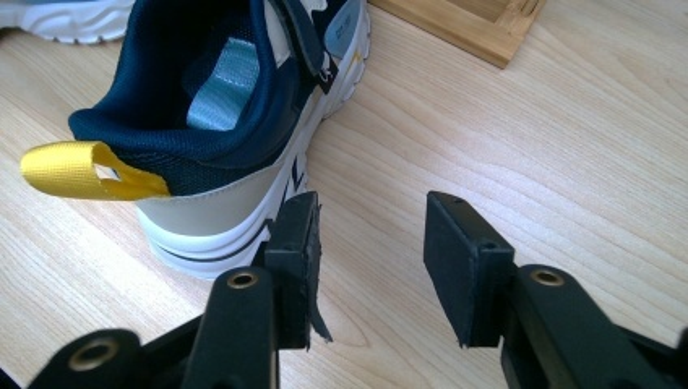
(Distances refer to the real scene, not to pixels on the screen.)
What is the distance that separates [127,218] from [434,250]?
190 millimetres

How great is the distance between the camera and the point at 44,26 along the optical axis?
24.4 cm

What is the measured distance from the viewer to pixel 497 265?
7.3 cm

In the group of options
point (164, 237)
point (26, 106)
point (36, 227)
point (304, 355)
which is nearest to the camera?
point (164, 237)

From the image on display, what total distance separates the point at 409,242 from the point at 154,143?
0.453ft

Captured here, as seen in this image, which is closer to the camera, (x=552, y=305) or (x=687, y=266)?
(x=552, y=305)

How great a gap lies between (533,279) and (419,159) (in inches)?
5.84

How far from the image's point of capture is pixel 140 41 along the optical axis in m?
0.142

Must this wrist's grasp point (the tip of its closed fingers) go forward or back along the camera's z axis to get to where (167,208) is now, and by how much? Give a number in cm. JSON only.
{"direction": "forward", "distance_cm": 2.5}

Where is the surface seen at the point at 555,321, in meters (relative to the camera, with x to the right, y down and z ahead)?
(0.035, 0.021, 0.057)

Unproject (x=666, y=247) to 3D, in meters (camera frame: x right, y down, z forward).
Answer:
(0.176, 0.029, 0.191)

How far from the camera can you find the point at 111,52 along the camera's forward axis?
0.797ft

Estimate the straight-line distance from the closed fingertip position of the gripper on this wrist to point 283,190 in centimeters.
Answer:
7.7

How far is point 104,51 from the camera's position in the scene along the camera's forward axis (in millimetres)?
244

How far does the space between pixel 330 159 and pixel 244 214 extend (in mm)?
72

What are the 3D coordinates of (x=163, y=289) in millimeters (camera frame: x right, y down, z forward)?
(-101, 53, 196)

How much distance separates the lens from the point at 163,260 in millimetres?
181

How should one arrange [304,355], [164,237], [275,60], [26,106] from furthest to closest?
[26,106] → [304,355] → [164,237] → [275,60]

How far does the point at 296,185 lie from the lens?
192 mm

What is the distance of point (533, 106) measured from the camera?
0.218m

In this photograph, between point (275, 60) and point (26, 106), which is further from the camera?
point (26, 106)

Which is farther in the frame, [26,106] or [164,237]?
[26,106]

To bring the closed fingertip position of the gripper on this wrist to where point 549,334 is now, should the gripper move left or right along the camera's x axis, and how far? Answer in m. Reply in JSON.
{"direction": "right", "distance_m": 0.024}

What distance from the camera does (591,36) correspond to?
0.231 meters

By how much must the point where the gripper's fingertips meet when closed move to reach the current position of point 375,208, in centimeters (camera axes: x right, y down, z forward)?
(1.0, 0.2, 9.2)

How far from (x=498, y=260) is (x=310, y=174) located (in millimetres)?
151

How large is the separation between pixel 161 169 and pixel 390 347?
0.140m
